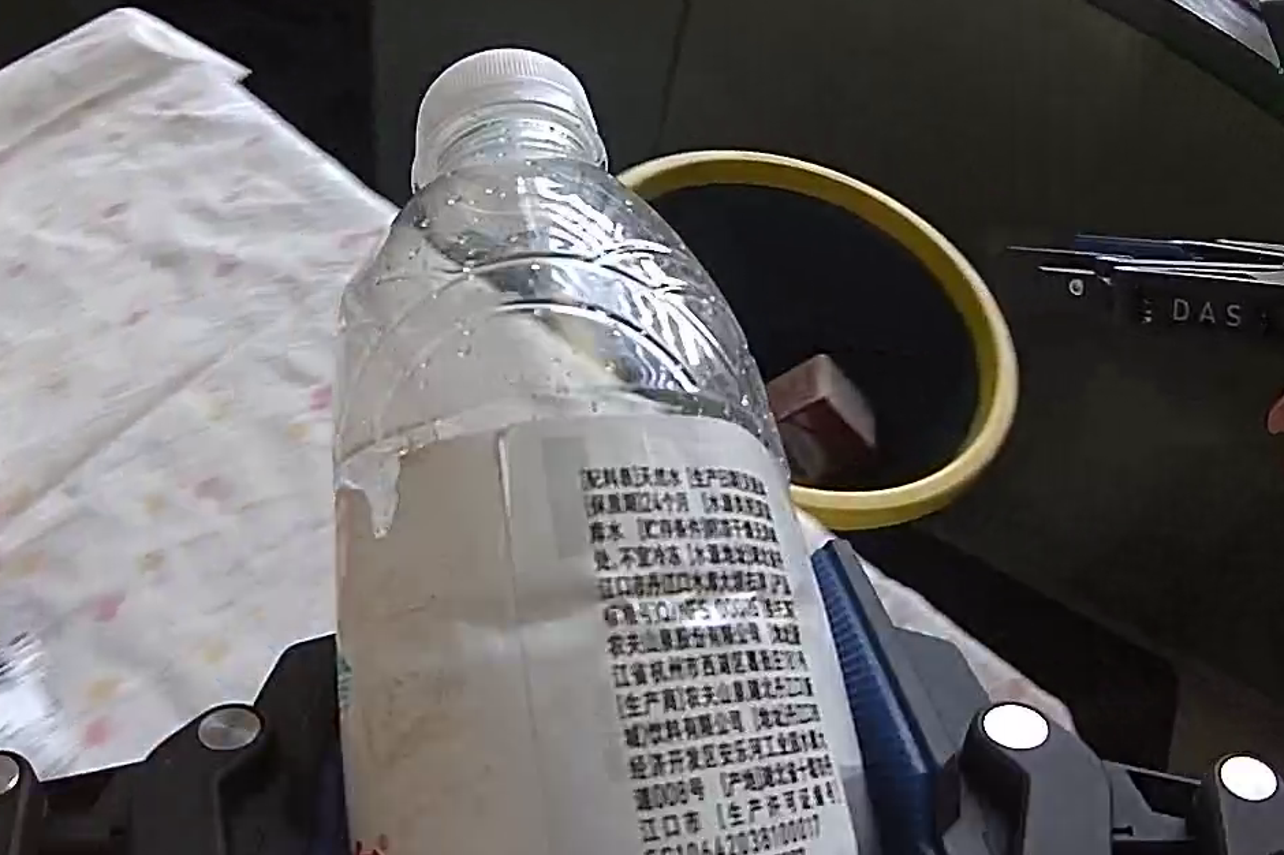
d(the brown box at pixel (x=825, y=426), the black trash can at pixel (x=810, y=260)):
0.101 meters
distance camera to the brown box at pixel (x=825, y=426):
0.462 meters
